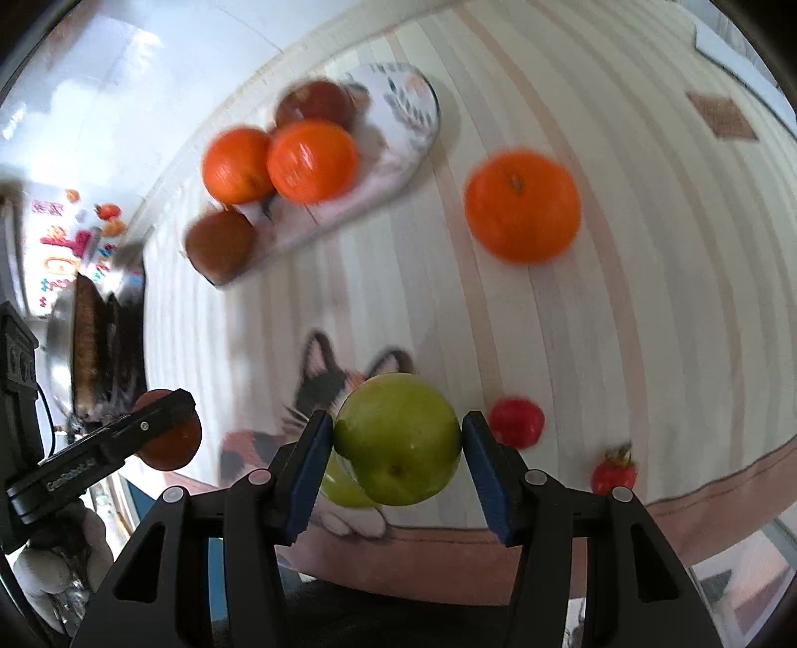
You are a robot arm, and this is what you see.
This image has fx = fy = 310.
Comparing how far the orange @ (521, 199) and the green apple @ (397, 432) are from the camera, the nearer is the green apple.
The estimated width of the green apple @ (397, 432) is 4.4 centimetres.
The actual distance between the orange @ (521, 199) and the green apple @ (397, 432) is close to 11.1 centimetres.
